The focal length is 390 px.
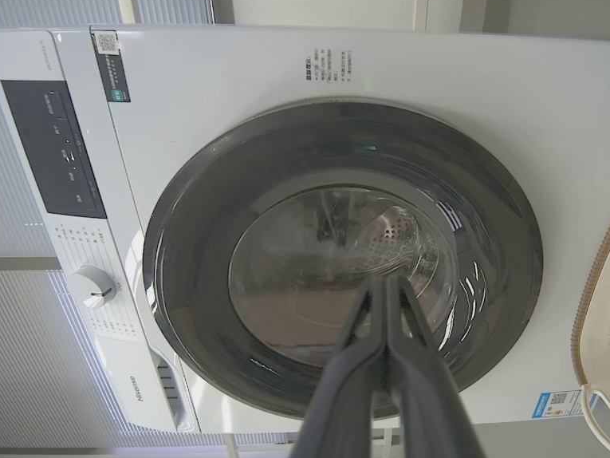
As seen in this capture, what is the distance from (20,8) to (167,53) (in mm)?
1136

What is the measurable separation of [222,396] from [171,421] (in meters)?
0.108

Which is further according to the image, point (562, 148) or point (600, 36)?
point (600, 36)

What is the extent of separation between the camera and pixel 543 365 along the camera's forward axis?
1.785 feet

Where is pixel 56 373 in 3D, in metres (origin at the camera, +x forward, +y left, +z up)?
(1.842, 1.043, -0.609)

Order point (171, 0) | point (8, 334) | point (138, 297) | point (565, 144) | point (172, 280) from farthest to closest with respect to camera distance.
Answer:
point (8, 334)
point (171, 0)
point (138, 297)
point (172, 280)
point (565, 144)

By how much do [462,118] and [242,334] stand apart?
0.386 m

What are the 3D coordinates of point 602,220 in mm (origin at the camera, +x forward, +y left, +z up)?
(430, -359, 10)

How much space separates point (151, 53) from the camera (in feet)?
1.293

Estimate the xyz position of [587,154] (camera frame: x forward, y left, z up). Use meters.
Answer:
(0.393, -0.310, 0.083)

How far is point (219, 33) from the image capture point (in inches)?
14.73

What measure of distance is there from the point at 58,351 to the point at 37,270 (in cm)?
40.4

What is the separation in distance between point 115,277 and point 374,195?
33.8 cm

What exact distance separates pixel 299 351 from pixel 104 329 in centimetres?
26.4

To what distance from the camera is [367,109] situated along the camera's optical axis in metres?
0.368

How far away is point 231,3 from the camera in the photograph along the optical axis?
115.1cm

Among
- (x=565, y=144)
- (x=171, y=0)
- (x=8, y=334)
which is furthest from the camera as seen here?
(x=8, y=334)

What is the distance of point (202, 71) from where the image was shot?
0.393 m

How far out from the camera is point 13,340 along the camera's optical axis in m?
1.756

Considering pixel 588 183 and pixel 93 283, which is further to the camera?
pixel 93 283

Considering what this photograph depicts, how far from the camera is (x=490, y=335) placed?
48.1 centimetres

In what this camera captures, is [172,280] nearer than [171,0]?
Yes

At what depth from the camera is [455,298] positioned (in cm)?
48.6
